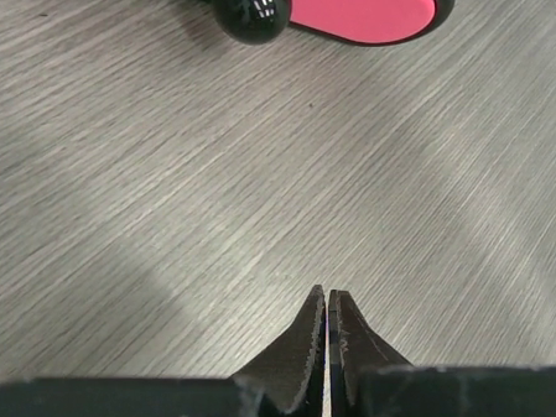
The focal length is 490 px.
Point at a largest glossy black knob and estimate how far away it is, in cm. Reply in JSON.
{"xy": [250, 3], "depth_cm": 17.6}
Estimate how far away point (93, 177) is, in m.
0.18
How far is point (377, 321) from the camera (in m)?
0.25
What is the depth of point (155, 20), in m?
0.20
